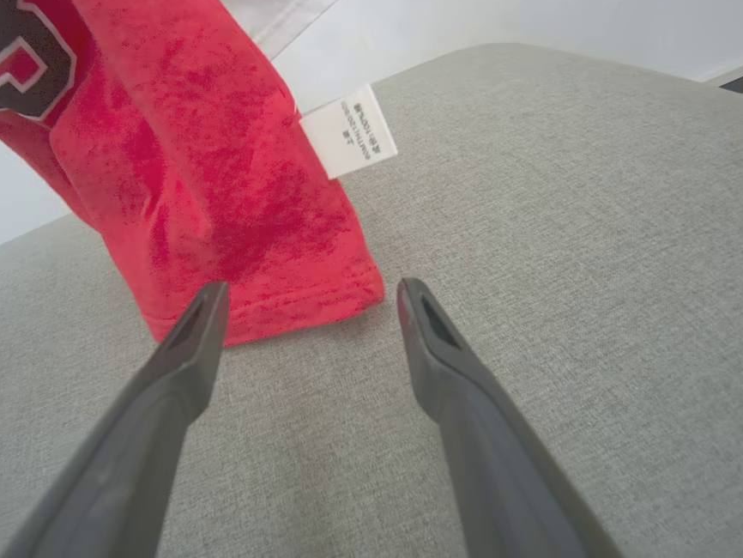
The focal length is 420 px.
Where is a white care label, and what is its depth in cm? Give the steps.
Location: (348, 130)
Edge pixels: (315, 150), (385, 118)
Size in the image = √((385 − 315)² + (150 − 118)²) = 77 px
Real size ≈ 2.9 cm
Depth = focal length × real size / size in the image = 420 × 2.9 / 77 = 15.8 cm
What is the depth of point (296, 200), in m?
0.169
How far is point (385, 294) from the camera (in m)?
0.205
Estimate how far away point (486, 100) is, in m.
0.326
